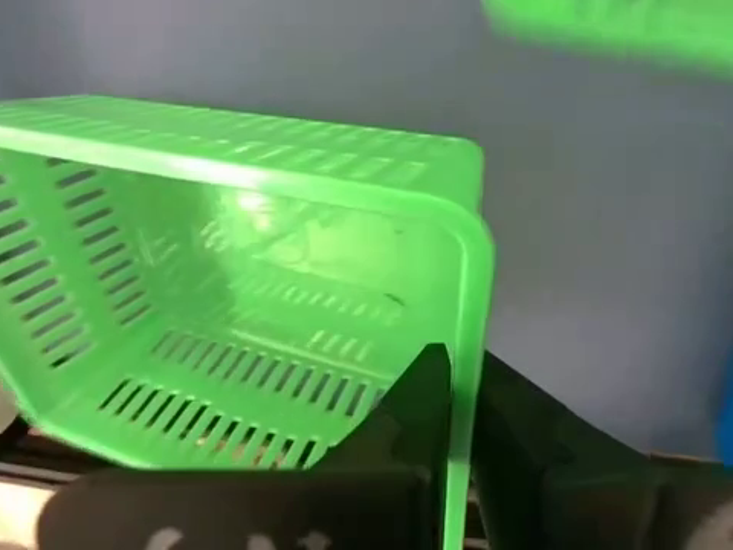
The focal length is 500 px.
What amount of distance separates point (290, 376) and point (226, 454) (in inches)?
1.60

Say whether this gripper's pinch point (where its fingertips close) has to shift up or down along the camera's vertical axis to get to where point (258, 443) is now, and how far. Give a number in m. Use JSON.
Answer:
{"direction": "down", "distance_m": 0.039}

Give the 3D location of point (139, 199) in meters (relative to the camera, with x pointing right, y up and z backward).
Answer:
(-0.085, 0.028, -0.194)

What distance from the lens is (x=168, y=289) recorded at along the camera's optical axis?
0.216 m

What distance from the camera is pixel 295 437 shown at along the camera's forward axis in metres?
0.178

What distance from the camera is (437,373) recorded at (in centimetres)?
8.7

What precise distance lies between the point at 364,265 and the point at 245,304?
2.27 inches

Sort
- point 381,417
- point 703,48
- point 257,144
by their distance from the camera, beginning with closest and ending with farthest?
point 381,417 < point 257,144 < point 703,48

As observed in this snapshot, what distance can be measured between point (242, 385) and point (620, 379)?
0.561 feet

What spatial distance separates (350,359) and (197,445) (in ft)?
0.213

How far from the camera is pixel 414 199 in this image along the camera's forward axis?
0.080 meters

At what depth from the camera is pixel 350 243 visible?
7.52 inches

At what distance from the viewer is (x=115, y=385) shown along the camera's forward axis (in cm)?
19.6

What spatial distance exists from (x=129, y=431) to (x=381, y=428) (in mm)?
145

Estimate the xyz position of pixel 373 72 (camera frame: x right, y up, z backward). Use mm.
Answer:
(3, 74, -182)

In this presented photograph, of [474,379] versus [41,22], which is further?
[41,22]

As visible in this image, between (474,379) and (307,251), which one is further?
(307,251)

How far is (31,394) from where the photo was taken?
0.582 ft

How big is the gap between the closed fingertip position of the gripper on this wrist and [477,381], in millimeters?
24

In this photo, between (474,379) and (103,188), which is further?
(103,188)

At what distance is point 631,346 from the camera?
0.215 m

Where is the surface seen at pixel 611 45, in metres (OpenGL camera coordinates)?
(0.086, 0.081, -0.167)

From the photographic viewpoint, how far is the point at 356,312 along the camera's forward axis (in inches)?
7.94

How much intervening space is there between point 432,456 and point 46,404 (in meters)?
0.173

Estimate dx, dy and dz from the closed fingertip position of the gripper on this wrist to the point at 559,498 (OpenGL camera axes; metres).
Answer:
(0.001, -0.004, 0.057)

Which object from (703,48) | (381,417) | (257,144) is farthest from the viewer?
(703,48)

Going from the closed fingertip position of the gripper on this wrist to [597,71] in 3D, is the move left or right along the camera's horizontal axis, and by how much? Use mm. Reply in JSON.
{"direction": "right", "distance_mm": 63}
